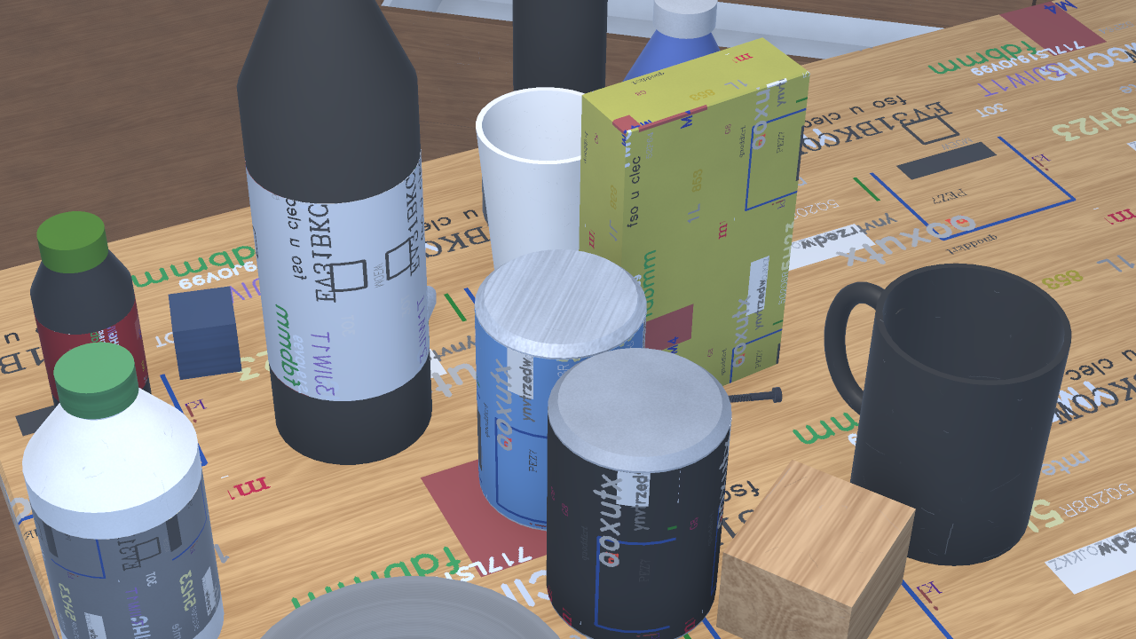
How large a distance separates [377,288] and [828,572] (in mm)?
229

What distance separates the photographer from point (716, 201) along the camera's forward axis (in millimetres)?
838

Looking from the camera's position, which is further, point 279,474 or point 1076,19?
point 1076,19

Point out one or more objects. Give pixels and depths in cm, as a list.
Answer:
- block [204, 333]: 90.2 cm
- bottle [122, 507]: 70.5 cm

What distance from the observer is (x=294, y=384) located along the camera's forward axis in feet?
2.781

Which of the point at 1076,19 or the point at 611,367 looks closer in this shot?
the point at 611,367

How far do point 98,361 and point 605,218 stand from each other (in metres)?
0.238

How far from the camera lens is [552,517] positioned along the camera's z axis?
765 mm

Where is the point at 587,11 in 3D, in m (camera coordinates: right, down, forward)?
(0.010, -0.154, 0.927)

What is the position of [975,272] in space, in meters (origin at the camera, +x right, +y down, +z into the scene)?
(0.181, -0.021, 0.820)

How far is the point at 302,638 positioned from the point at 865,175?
46.2cm

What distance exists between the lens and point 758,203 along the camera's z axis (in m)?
0.854

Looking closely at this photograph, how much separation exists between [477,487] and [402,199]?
0.485ft

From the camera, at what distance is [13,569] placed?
77.78 inches

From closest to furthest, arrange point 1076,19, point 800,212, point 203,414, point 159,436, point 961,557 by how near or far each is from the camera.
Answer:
point 159,436, point 961,557, point 203,414, point 800,212, point 1076,19

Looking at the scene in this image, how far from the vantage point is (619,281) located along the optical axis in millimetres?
802

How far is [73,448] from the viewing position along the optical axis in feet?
2.308

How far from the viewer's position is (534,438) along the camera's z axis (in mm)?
799
